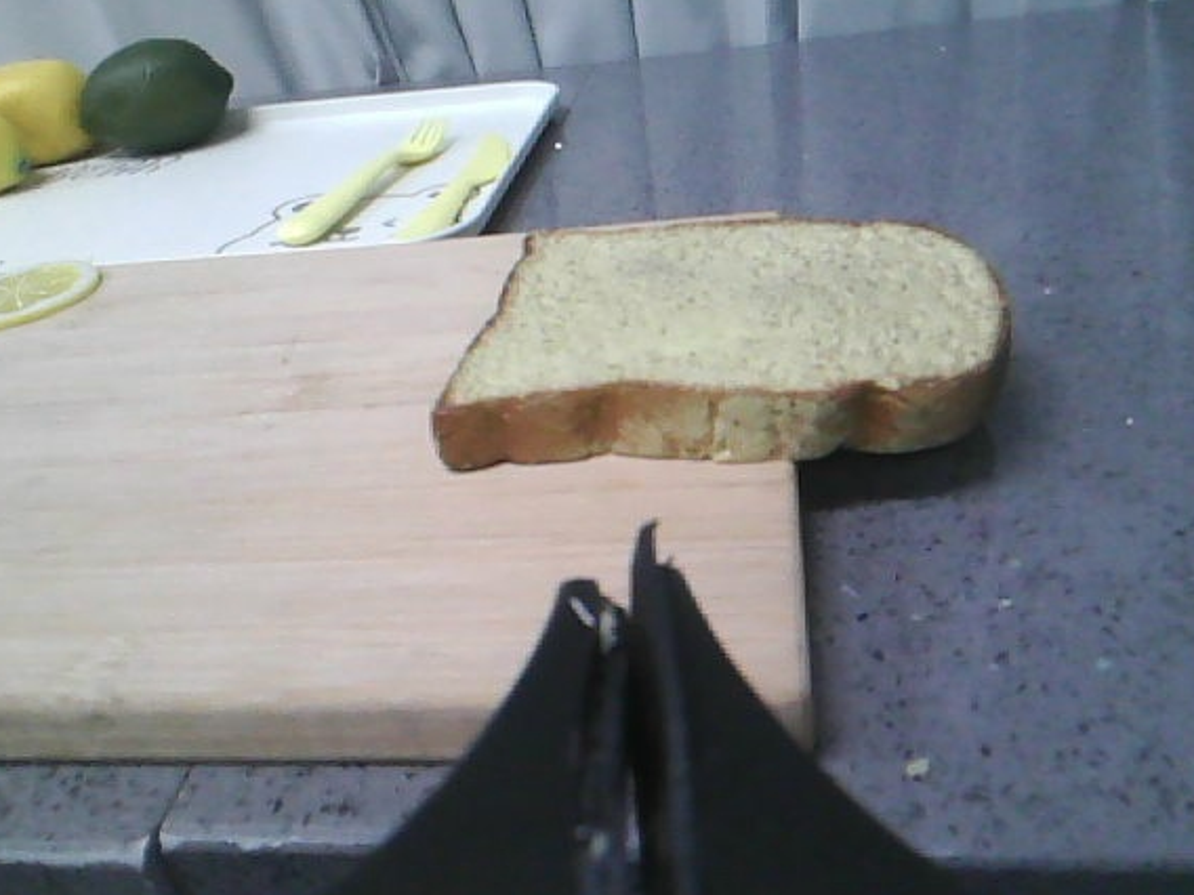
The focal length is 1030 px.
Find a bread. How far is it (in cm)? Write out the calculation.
Location: (726, 341)
Endpoints: (467, 348), (1007, 333)
Size in pixels = sqrt((1007 - 467)^2 + (348 - 333)^2) = 540 px
Physical size: about 14.0 cm
Depth = focal length * physical size / size in pixels = 1030 * 14.0 / 540 = 26.7 cm
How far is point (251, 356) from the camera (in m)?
0.334
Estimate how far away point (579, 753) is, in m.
0.079
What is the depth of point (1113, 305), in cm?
32.0
